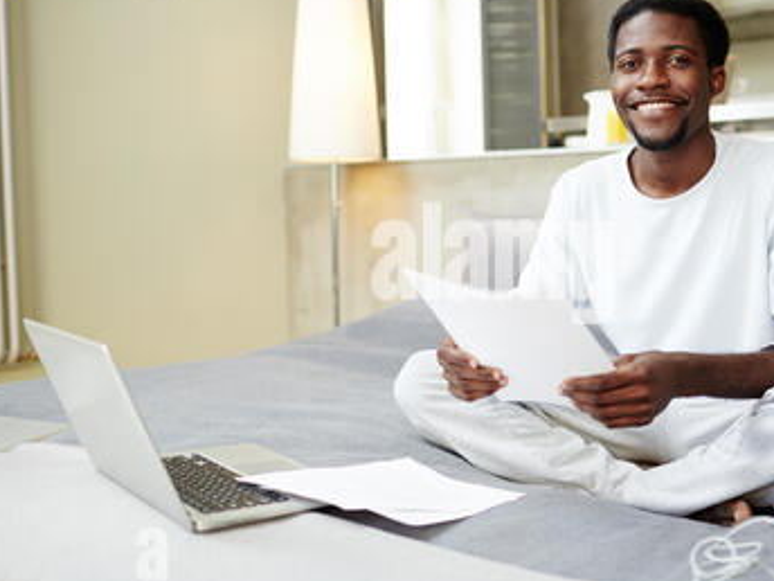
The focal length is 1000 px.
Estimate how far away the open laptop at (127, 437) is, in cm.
106.9
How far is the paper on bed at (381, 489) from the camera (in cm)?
114.5
